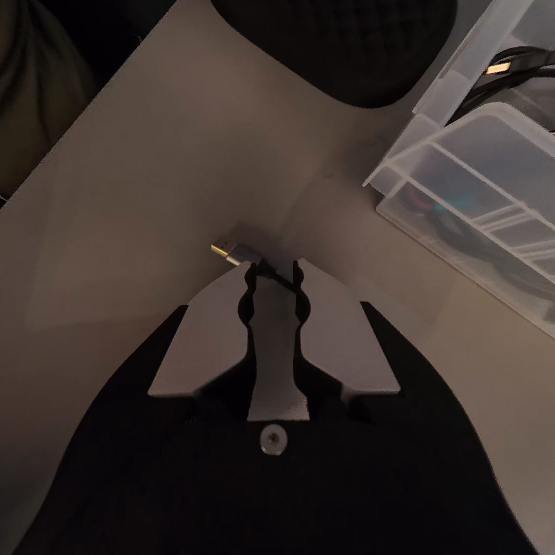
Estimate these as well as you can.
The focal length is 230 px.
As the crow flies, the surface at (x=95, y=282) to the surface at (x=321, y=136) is 19.2cm.
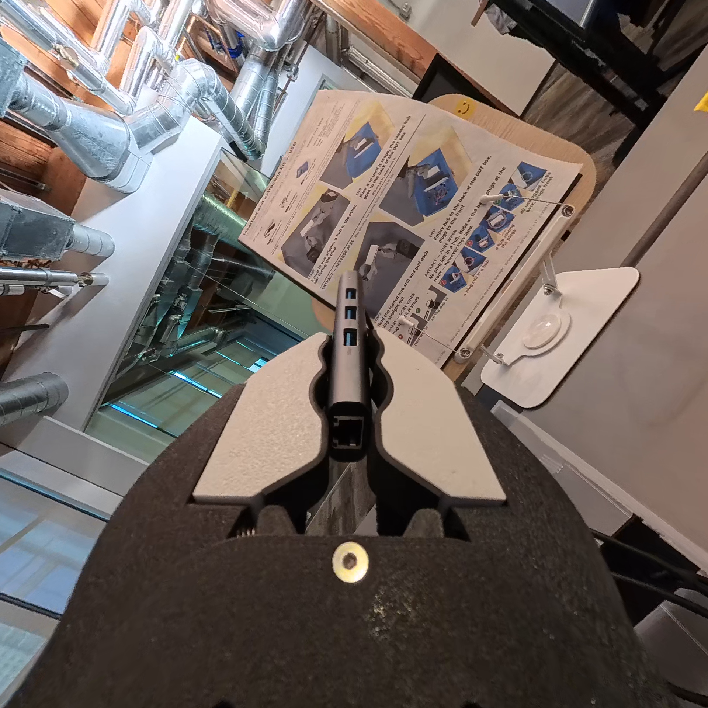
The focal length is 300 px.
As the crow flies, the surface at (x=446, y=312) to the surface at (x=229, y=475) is 35.4cm.
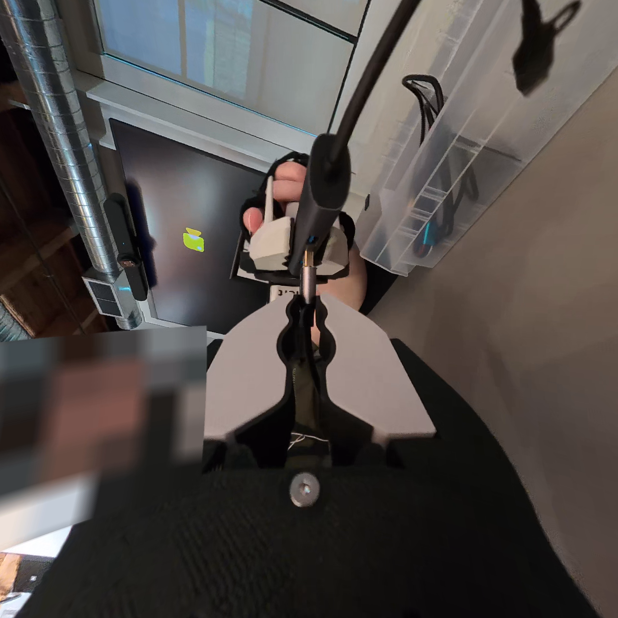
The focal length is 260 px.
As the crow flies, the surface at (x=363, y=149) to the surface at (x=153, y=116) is 188.5cm.
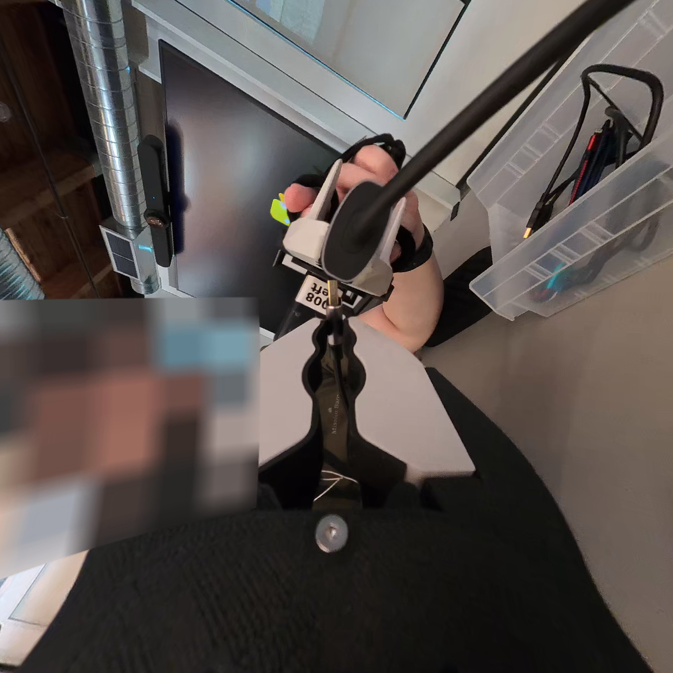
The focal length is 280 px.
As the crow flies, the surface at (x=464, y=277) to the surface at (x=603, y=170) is 18.9cm.
